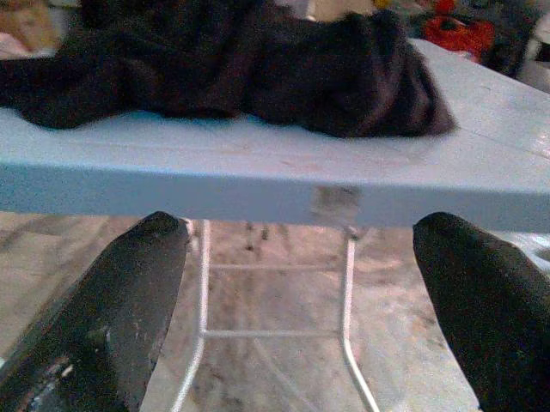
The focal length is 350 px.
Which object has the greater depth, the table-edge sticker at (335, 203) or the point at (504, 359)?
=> the table-edge sticker at (335, 203)
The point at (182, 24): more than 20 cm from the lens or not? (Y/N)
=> Y
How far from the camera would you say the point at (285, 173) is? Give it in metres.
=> 0.212 m
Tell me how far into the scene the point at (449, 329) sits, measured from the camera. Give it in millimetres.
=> 83 mm
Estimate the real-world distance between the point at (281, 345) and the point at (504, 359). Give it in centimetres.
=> 92.6 cm
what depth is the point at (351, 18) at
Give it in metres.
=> 0.256 m
